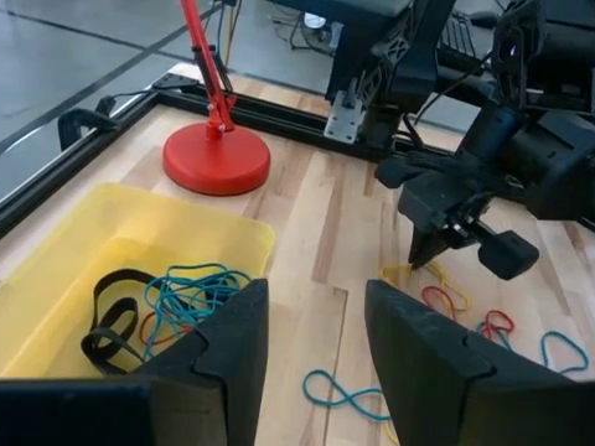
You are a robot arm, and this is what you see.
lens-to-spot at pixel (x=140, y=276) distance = 386 millimetres
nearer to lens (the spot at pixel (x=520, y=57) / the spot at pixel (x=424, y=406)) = the spot at pixel (x=424, y=406)
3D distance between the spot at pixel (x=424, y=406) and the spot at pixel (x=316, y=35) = 4108 millimetres
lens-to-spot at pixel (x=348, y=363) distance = 373 millimetres
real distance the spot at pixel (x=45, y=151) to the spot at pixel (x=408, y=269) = 2090 millimetres
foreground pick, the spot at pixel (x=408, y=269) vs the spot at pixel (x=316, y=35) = the spot at pixel (x=408, y=269)
